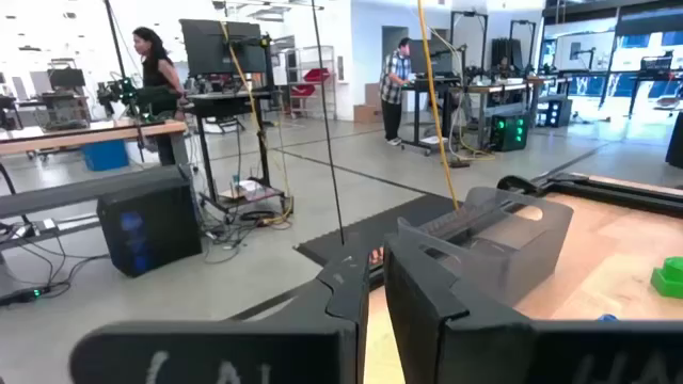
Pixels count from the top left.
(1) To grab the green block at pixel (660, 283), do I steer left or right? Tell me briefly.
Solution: To line up with the green block at pixel (660, 283), the gripper must shift right.
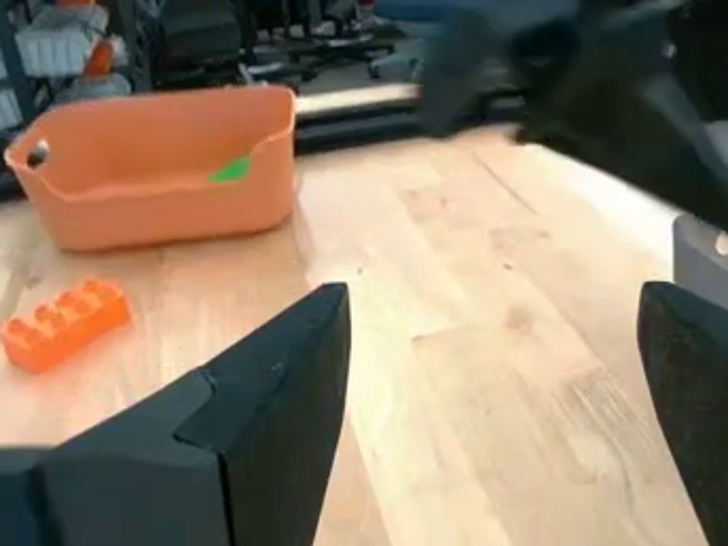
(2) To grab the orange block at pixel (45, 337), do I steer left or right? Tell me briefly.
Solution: To line up with the orange block at pixel (45, 337), the gripper must shift left.
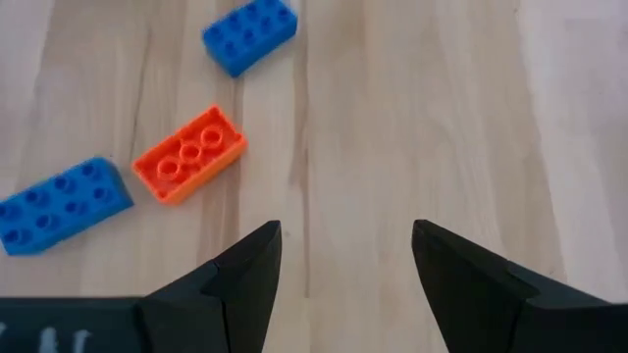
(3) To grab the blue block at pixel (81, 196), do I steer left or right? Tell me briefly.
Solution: To line up with the blue block at pixel (81, 196), the gripper must shift left.
